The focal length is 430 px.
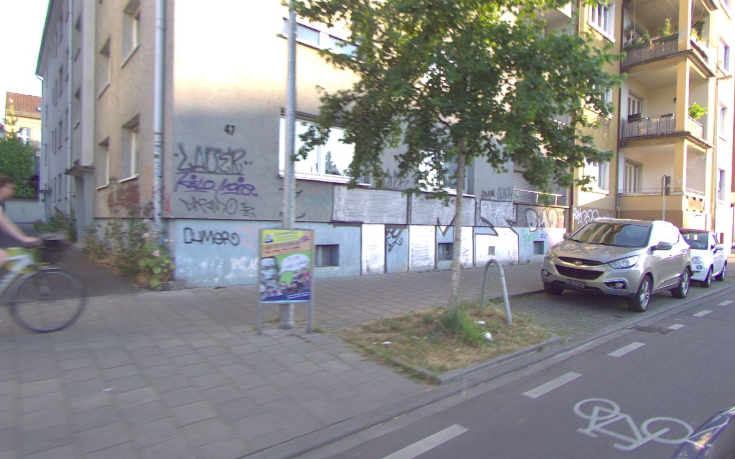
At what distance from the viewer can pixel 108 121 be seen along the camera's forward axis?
11690 millimetres

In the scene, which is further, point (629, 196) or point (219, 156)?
point (629, 196)

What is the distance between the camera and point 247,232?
321 inches

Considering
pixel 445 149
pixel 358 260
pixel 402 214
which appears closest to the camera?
pixel 445 149

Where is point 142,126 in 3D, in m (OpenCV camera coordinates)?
(-4.72, -2.08, 8.82)

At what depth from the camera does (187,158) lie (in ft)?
24.2

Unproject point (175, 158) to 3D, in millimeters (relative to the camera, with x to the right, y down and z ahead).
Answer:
(-3291, -1170, 7233)

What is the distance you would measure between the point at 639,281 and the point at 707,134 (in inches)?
736

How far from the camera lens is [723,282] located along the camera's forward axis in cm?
1212

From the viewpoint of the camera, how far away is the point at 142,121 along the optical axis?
348 inches

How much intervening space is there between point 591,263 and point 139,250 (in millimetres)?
8151

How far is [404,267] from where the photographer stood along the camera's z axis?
1106 centimetres

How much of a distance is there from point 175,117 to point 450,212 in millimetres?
7617

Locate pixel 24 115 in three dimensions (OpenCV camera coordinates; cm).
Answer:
(-5236, -1672, 6380)

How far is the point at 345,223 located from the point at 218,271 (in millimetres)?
3081

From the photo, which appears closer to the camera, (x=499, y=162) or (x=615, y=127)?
(x=499, y=162)

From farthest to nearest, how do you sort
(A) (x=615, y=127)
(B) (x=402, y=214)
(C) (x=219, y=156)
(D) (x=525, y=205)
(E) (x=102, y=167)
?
(A) (x=615, y=127)
(D) (x=525, y=205)
(E) (x=102, y=167)
(B) (x=402, y=214)
(C) (x=219, y=156)

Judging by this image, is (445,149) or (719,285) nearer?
(445,149)

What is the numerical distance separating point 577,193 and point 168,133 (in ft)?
51.8

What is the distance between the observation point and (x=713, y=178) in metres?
21.8

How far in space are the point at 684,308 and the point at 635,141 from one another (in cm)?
1453

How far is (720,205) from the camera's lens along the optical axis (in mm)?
21458

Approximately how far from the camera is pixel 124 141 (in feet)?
34.5
